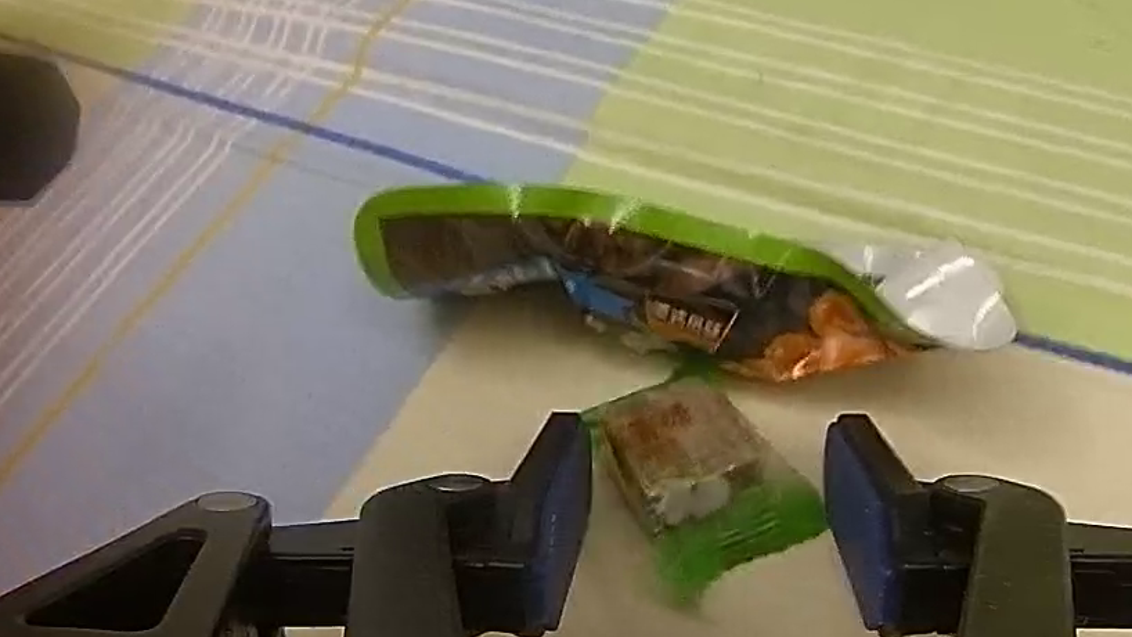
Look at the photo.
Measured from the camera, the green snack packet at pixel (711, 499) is 15.1 cm away.
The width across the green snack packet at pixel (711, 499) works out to 2.3 cm.
